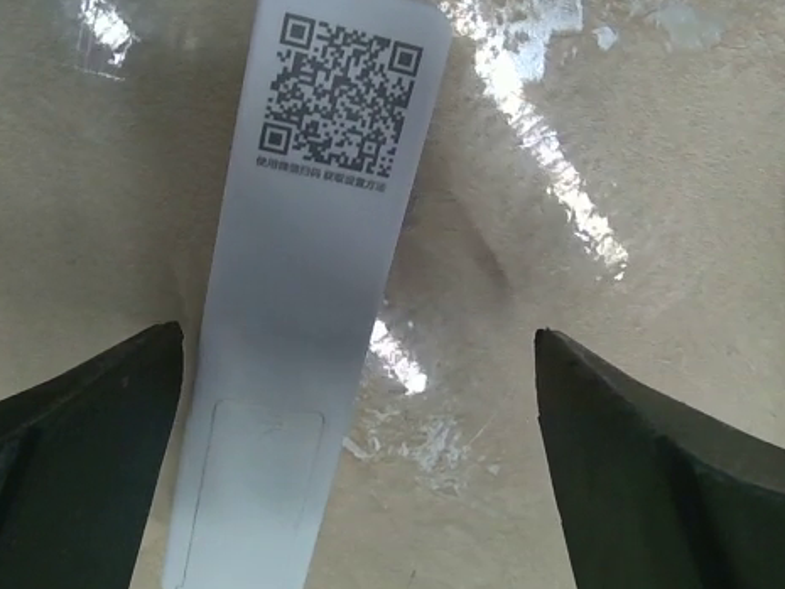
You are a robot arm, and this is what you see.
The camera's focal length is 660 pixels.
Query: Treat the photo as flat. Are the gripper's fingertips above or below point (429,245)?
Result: below
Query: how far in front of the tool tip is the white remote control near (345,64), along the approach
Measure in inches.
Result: 0.8 in
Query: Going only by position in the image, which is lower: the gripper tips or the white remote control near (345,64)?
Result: the gripper tips
